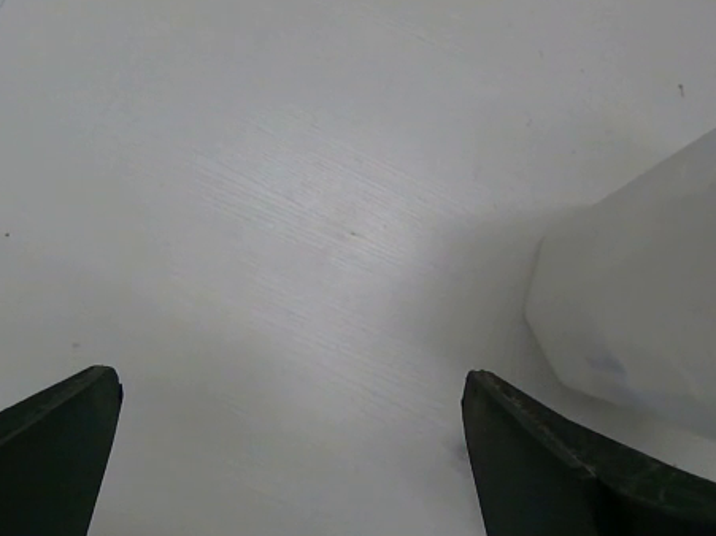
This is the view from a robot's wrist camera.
Operator: Given 30 inches, is the surface at (116, 208) nearer the camera than that? Reply YES or NO.
Robot: YES
Operator: How far does the camera sit from the surface at (418, 249)? In inches, please. Reply in plain English.
Robot: The surface at (418, 249) appears at a camera distance of 19.1 inches.
Operator: For the surface at (570, 108) and the surface at (142, 197), whose distance to the camera is larger? Reply in plain English.
Robot: When the surface at (570, 108) and the surface at (142, 197) are compared by camera distance, the farther is the surface at (570, 108).
Operator: What's the depth to the surface at (461, 124)? In inches, please. Reply in plain English.
Robot: The distance between the lens and the surface at (461, 124) is 19.8 inches.
Operator: What's the camera's distance to the surface at (151, 83)? In inches, please. Reply in plain English.
Robot: The distance between the lens and the surface at (151, 83) is 18.1 inches.
Operator: From the camera, how far is the surface at (208, 108)? In inches, please. Reply in plain English.
Robot: The camera is separated from the surface at (208, 108) by 18.4 inches.
Operator: How far apart are the surface at (461, 124) and the surface at (570, 108) in real space, point to point? In inches, please. Reply in plain English.
Robot: A straight line from the surface at (461, 124) to the surface at (570, 108) would be 3.7 inches long.
